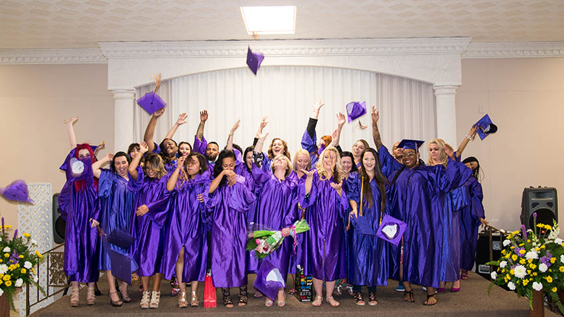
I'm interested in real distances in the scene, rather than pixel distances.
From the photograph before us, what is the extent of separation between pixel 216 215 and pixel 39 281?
296cm

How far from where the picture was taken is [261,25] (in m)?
6.59

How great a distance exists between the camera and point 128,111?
7.35 metres

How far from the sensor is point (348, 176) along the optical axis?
4.66 meters

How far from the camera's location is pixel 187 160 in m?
4.63

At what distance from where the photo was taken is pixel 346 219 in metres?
4.61

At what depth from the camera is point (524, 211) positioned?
6.86 m

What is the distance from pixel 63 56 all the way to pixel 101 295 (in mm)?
4262

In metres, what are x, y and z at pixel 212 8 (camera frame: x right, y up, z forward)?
(-0.86, 1.85, 5.86)

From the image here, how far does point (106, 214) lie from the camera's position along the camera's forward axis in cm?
466

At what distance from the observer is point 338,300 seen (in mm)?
4785

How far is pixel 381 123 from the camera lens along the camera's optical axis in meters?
7.53

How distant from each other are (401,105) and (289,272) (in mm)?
3871

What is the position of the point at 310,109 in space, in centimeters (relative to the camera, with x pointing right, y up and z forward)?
(46, 78, 750)

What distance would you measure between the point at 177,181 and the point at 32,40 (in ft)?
13.7

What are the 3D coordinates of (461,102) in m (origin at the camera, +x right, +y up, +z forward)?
(2.86, 0.89, 7.58)

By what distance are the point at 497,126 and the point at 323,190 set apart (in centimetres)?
433

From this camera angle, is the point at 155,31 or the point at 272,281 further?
the point at 155,31

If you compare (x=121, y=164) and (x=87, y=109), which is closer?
(x=121, y=164)

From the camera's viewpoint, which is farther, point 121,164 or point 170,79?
point 170,79

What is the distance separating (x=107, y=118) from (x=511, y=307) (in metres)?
6.23
